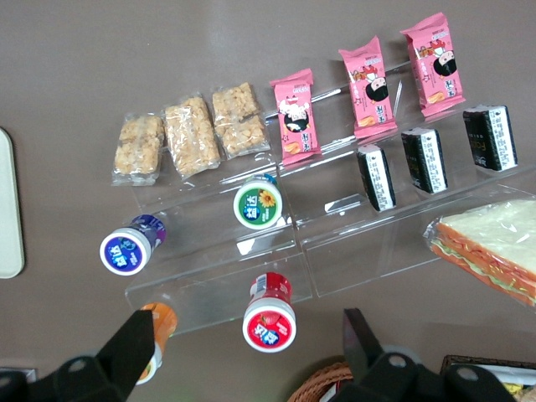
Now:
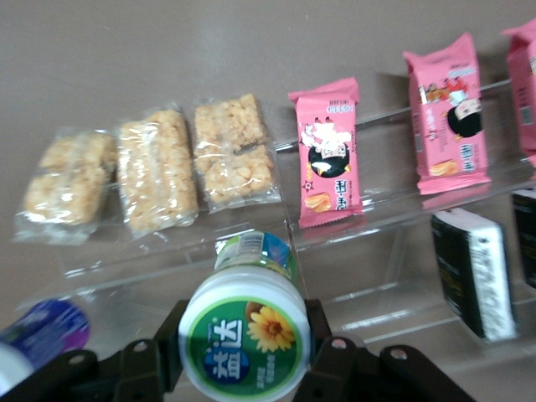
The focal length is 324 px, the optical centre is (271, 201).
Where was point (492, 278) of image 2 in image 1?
[378, 177]
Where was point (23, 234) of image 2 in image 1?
[117, 181]
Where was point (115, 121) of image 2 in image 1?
[160, 106]
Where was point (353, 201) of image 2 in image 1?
[313, 145]
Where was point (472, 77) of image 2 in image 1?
[379, 64]
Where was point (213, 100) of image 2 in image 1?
[222, 88]
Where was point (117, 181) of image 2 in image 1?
[167, 145]
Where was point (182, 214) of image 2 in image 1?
[211, 162]
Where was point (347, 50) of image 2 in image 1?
[308, 46]
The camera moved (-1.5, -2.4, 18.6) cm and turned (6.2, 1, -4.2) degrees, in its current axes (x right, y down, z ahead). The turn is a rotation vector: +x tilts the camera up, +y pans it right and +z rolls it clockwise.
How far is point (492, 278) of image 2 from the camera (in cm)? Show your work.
Match in image 1: (378, 177)
Lens distortion: small
Without the rotation = (378, 177) rotated by (-6.2, -1, 4.2) degrees = (372, 220)
Shift in x = 372 - 492 = -120 px
Pixels from centre = 372 - 271 = 101 px
Depth = (focal length * move right - pixels from centre * move ahead) / shift = (324 * (-1.5) - 101 * 18.6) / (-120) = (-486 - 1878.6) / (-120) = -2364.6 / (-120) = 19.7 cm
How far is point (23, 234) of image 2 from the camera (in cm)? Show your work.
Match in image 1: (117, 181)
Lens distortion: small
Without the rotation = (117, 181) rotated by (-6.2, -1, 4.2) degrees = (111, 205)
Shift in x = 111 - 23 = 88 px
Pixels from centre = 111 - 271 = -160 px
Depth = (focal length * move right - pixels from centre * move ahead) / shift = (324 * (-1.5) - (-160) * 18.6) / 88 = (-486 - (-2976)) / 88 = 2490 / 88 = 28.3 cm
